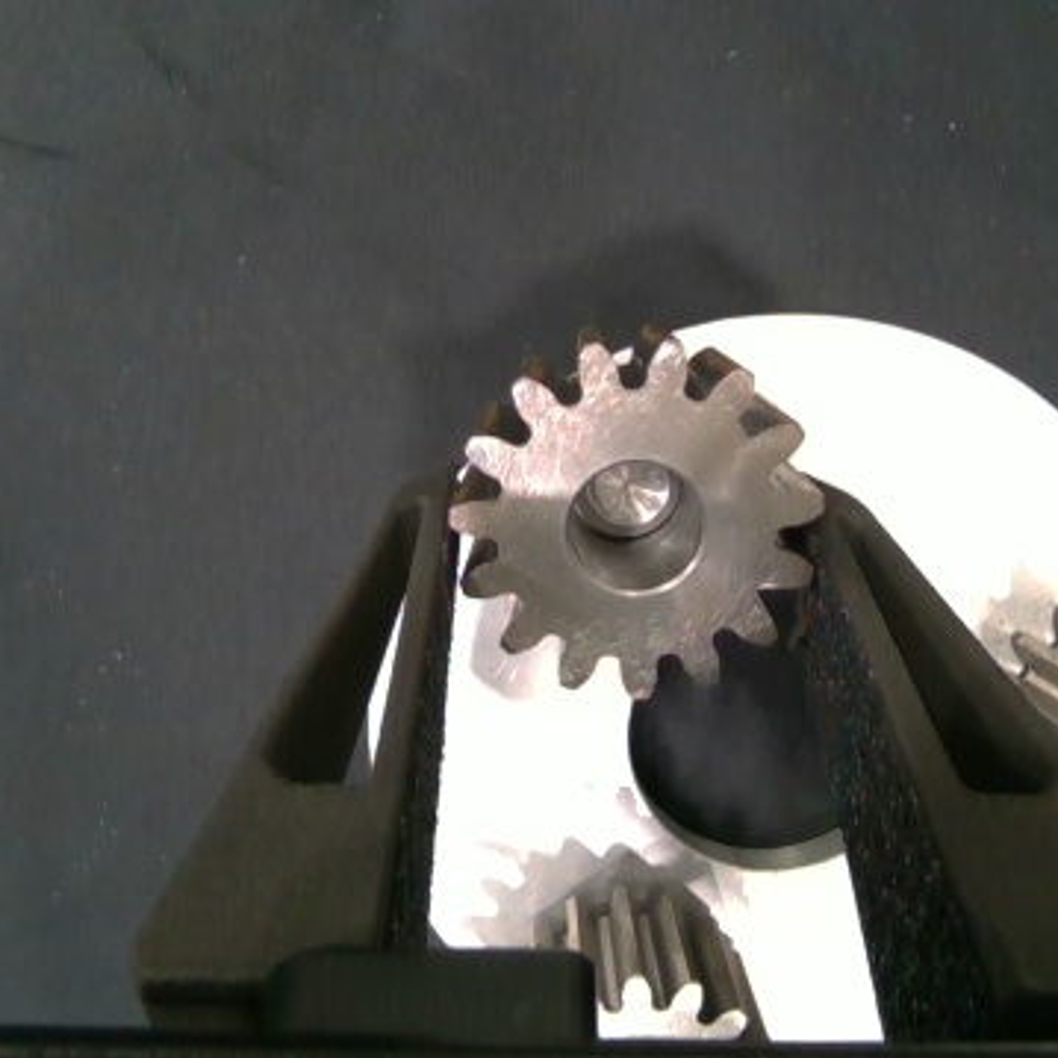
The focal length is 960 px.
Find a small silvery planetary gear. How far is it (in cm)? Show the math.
Position in the image: (643, 499)
Opposite edges: (462, 484), (778, 541)
Size in the image = √((778 - 462)² + (541 - 484)²) = 321 px
True size ≈ 3.7 cm
Distance = focal length × true size / size in the image = 960 × 3.7 / 321 = 11.1 cm
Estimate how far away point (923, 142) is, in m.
0.153
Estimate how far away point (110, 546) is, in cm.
16.1
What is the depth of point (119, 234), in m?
0.152
